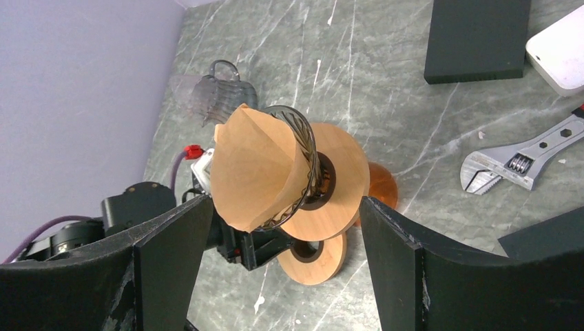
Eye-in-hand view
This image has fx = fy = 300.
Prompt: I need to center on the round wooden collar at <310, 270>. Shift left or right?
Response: Right

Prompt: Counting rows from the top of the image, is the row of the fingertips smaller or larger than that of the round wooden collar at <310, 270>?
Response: Smaller

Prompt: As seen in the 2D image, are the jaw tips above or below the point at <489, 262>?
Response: Above

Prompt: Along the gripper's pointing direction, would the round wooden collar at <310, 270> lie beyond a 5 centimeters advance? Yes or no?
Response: Yes

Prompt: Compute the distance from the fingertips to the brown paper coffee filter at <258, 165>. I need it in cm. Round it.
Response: 15 centimeters

